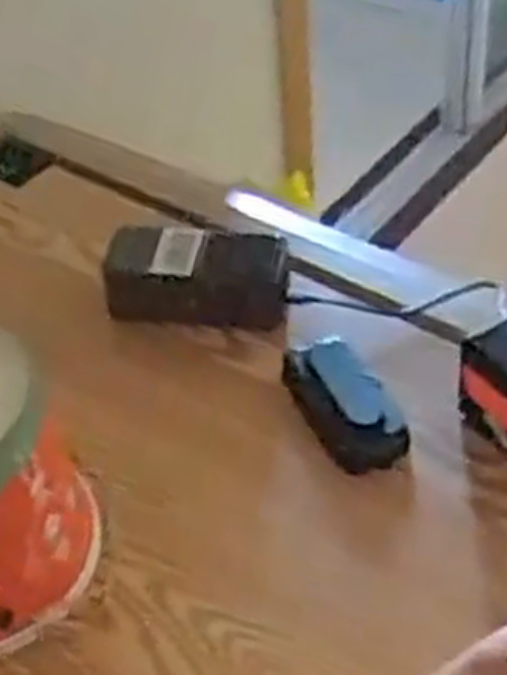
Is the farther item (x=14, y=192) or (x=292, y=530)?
(x=14, y=192)

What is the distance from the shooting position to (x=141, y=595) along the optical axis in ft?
2.382

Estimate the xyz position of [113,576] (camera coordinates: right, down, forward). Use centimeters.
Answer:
(-8.4, 14.4, 73.3)

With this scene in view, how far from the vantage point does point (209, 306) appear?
0.886 metres

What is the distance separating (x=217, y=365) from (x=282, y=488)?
122 mm

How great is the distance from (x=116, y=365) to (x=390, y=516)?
0.227 metres

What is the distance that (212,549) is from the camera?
0.750 m

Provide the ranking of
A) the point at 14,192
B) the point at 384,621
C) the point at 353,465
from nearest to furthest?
1. the point at 384,621
2. the point at 353,465
3. the point at 14,192

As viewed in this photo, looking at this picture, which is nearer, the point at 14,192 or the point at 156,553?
the point at 156,553

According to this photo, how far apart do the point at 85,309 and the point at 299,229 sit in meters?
0.193

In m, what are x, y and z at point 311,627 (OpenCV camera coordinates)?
(0.033, 0.167, 0.707)

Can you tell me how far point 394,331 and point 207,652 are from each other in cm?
27.7

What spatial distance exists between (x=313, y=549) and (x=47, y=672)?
17.6 cm

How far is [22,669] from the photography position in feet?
2.282

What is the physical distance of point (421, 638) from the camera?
701mm

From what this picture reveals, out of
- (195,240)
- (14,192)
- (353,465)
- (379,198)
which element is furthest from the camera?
(379,198)

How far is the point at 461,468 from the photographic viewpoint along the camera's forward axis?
30.77 inches

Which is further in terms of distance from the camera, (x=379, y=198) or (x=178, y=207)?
(x=379, y=198)

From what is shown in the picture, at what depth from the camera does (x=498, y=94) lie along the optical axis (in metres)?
2.753

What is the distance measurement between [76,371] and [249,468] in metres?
0.151

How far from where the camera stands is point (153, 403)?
845 mm

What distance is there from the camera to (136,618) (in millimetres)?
715

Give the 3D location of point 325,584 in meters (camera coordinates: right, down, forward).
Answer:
(0.042, 0.147, 0.733)
